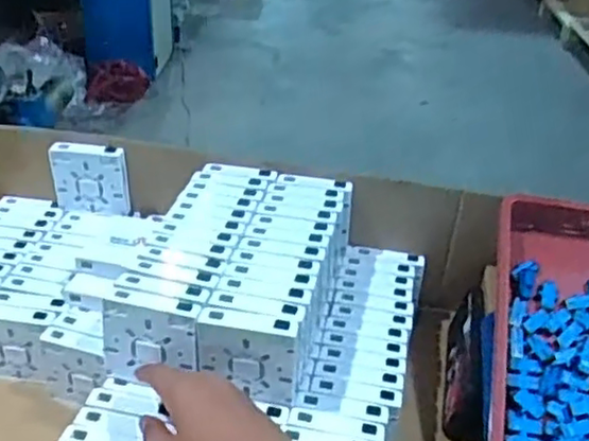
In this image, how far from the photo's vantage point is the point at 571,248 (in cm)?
76.5

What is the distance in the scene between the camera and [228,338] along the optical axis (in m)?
0.59

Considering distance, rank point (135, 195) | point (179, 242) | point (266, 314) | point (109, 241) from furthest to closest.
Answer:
point (135, 195) → point (109, 241) → point (179, 242) → point (266, 314)

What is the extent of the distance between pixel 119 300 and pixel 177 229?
115mm

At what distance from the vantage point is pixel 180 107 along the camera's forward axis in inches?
114.42

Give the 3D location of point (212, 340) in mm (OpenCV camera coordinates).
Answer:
(-71, 104, 594)

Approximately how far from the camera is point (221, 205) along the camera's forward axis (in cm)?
72.4

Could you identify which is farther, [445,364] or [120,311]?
[445,364]

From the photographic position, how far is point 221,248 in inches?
26.11

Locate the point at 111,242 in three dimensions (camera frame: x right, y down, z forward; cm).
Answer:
(-19.6, 2.3, 74.0)

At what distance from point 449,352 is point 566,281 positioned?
0.502ft

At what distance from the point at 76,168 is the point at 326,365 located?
1.246ft

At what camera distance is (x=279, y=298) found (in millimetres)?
609

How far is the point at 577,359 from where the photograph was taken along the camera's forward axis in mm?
661

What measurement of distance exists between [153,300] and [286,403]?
15.0 cm

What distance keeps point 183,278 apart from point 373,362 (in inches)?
7.99

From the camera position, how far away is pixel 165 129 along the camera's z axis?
291.3 centimetres

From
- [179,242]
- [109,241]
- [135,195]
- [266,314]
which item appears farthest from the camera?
[135,195]

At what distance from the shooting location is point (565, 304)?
699 mm

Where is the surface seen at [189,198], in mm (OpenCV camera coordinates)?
(-112, -23, 734)

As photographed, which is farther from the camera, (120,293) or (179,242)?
(179,242)

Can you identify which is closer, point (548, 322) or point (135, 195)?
point (548, 322)

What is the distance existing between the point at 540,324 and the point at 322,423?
0.810 ft
